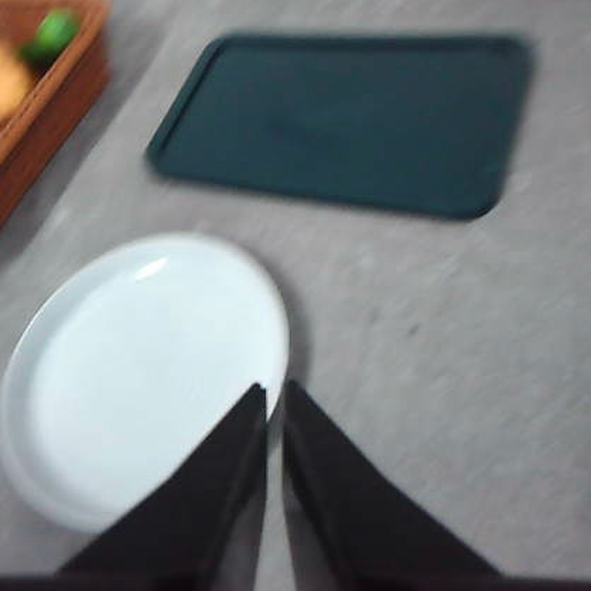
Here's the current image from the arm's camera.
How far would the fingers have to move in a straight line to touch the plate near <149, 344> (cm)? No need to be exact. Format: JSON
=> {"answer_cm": 30}
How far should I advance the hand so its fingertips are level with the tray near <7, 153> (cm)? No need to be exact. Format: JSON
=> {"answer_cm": 37}
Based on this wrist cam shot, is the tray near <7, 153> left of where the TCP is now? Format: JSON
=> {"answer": true}
